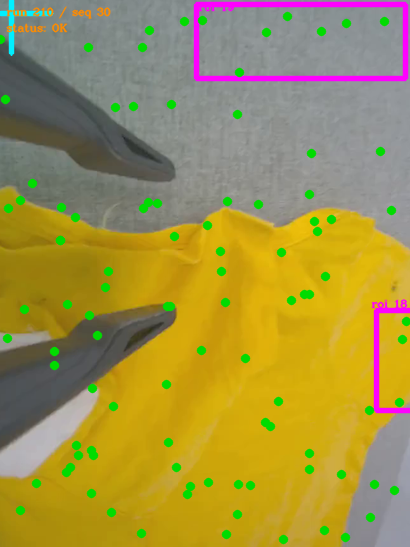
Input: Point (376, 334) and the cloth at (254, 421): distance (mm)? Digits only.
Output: 108
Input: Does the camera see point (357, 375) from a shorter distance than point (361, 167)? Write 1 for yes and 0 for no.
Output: 0
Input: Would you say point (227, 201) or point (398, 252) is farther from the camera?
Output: point (398, 252)
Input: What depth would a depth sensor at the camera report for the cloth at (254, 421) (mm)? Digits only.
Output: 189
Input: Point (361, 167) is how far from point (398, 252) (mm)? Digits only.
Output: 70
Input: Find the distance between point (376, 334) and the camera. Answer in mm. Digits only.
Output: 221
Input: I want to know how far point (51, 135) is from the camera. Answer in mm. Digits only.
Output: 65
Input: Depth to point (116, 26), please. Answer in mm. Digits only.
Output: 113
